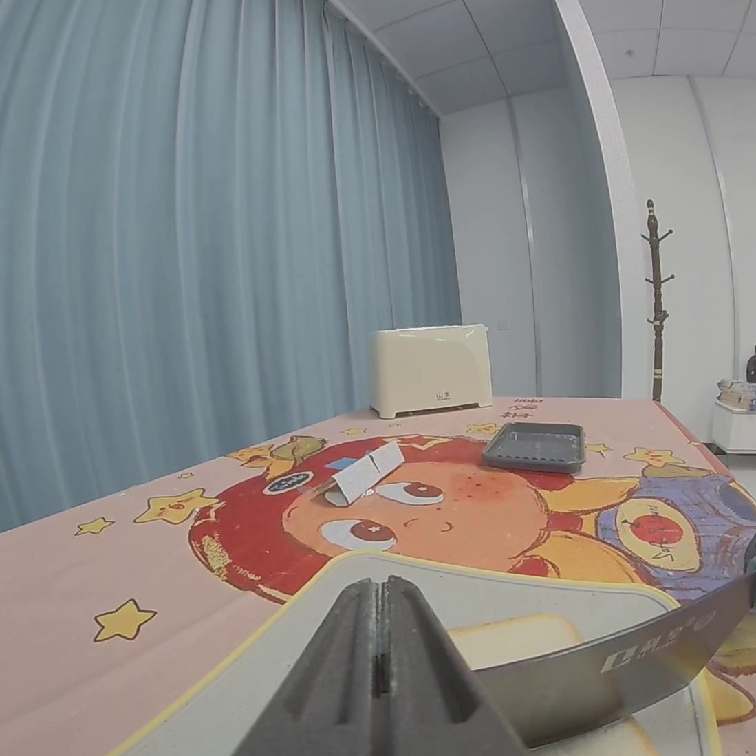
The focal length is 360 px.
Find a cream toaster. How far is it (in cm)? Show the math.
Location: (435, 367)
Endpoints: (371, 375), (489, 365)
Size in pixels = sqrt((489 - 371)^2 + (375 - 365)^2) = 118 px
Physical size: about 23.0 cm
Distance from the camera = focal length * physical size / size in pixels = 360 * 23.0 / 118 = 70.2 cm
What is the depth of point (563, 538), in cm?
21.8
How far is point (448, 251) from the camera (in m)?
2.654
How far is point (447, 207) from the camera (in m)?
2.667
